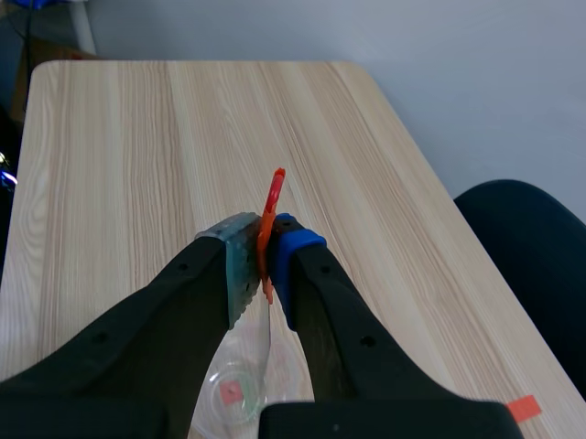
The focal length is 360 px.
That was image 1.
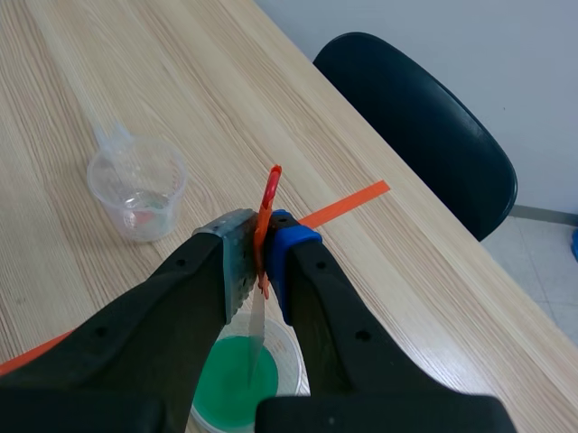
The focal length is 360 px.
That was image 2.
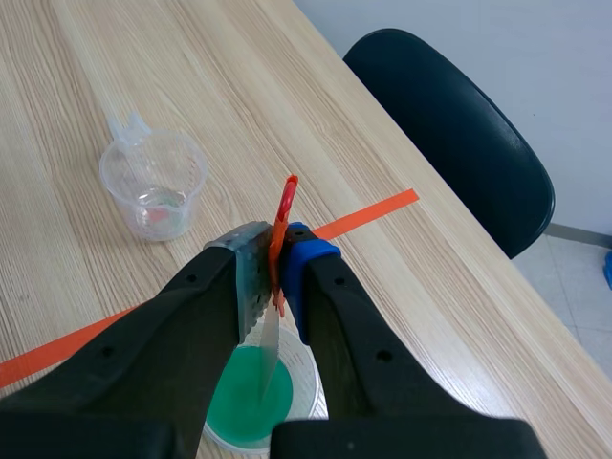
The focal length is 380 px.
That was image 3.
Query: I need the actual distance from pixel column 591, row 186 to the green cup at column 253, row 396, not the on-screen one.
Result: 145.8 centimetres.
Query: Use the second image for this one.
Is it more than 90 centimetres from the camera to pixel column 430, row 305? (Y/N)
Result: N.
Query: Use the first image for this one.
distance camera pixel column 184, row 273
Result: 8.7 centimetres.
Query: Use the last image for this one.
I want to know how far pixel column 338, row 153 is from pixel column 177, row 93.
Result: 23.6 centimetres.
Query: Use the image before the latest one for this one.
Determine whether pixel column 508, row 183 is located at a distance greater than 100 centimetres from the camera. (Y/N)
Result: N.
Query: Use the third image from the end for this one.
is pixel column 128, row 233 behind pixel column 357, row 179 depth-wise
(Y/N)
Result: N.
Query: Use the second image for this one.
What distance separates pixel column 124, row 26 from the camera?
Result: 58.6 centimetres.
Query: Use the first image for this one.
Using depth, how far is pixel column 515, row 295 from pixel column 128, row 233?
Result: 50.3 centimetres.
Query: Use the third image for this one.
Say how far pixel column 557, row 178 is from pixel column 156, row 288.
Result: 137.3 centimetres.
